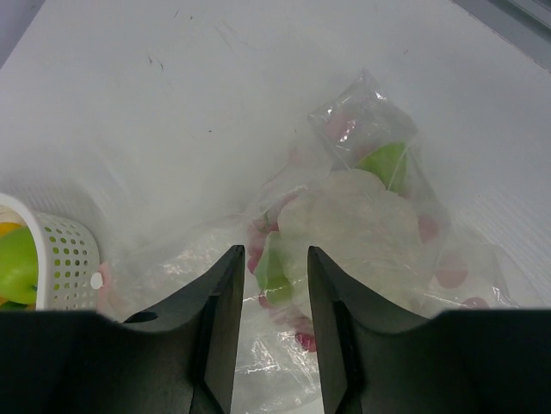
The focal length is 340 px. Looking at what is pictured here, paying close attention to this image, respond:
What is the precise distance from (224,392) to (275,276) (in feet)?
0.430

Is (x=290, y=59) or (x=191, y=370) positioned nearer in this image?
(x=191, y=370)

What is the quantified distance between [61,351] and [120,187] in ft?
1.273

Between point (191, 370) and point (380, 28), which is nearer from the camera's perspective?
point (191, 370)

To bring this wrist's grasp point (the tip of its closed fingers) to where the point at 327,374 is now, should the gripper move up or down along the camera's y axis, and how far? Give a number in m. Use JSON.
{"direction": "down", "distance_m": 0.028}

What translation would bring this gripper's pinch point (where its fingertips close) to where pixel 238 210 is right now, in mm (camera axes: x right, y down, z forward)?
(-38, -19, 181)

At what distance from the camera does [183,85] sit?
0.361 metres

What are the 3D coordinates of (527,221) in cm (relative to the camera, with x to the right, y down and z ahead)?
(18.5, 0.8, 24.8)

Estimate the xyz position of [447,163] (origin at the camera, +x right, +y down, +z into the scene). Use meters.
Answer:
(0.135, -0.038, 0.269)

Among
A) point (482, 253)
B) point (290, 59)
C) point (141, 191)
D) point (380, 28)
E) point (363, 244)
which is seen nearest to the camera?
point (363, 244)

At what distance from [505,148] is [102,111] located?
416mm

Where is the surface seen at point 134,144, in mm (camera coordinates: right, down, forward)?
(-163, -75, 380)

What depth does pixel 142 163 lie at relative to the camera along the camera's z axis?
0.375 metres

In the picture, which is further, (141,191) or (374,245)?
(141,191)

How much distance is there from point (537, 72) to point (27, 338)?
0.330 metres

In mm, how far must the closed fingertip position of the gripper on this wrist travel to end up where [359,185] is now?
118

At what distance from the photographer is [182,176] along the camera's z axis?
0.355 metres

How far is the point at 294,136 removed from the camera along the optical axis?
1.032 ft

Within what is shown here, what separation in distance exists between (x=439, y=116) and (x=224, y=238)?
22.1 centimetres

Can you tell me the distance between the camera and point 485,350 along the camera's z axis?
0.103ft

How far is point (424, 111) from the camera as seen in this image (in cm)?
27.7

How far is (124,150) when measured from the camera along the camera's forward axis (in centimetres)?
38.5

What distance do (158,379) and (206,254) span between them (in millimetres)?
292

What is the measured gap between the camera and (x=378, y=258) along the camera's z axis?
233mm

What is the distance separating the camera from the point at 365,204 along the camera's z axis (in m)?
0.239

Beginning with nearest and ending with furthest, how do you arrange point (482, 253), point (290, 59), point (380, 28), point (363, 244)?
point (363, 244) → point (482, 253) → point (380, 28) → point (290, 59)

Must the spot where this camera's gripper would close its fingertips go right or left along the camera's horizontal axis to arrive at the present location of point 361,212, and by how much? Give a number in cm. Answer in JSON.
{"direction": "right", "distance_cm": 5.9}
